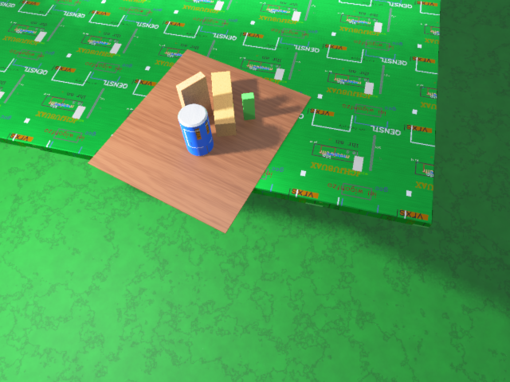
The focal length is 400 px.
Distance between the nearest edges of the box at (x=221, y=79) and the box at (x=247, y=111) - 2 centimetres
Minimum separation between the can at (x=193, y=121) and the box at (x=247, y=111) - 10 centimetres
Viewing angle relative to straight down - 29 degrees
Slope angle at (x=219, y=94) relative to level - 0 degrees
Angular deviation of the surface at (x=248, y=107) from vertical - 1 degree
